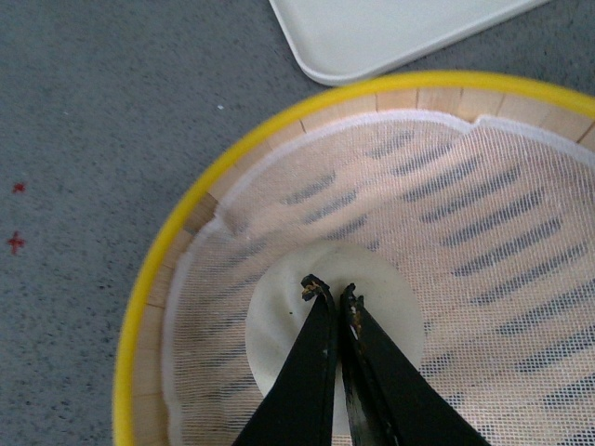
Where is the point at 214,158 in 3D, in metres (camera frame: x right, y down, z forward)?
(-0.055, -0.046, 0.244)

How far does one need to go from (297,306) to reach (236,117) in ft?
0.592

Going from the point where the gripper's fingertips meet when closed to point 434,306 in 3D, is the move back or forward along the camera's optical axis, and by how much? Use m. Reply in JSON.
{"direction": "forward", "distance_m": 0.054}

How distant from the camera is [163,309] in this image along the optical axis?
0.155m

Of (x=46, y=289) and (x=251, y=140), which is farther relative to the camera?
(x=46, y=289)

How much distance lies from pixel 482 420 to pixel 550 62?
19.3cm

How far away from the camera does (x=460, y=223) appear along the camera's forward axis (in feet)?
0.543

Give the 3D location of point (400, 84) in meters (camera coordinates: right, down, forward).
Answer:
(0.043, -0.061, 0.156)

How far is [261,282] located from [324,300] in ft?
0.114

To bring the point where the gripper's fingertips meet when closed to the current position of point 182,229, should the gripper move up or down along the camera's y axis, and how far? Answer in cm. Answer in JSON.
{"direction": "up", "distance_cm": 2.1}

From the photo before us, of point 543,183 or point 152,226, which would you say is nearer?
point 543,183

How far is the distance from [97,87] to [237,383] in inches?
10.50

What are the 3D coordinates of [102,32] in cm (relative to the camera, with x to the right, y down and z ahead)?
(-17.2, -17.3, 32.5)

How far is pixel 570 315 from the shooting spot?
0.469ft

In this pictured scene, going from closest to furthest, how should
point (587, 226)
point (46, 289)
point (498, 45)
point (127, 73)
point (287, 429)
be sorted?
point (287, 429)
point (587, 226)
point (498, 45)
point (46, 289)
point (127, 73)

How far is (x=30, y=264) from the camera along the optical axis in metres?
0.252

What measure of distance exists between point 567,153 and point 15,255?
33.1 centimetres

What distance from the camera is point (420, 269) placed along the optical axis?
0.162 meters

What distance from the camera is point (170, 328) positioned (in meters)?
0.157

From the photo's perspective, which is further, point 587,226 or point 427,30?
point 427,30

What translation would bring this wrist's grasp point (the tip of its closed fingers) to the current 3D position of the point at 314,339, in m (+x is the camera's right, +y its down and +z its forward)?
(-0.005, 0.002, -0.024)

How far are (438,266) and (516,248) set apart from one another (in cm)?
3.3

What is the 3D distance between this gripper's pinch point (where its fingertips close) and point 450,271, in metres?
0.081

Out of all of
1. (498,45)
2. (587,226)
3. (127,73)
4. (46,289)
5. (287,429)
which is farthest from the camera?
(127,73)

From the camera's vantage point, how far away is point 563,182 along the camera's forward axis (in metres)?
0.158

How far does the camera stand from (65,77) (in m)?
0.314

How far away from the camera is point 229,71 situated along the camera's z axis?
269mm
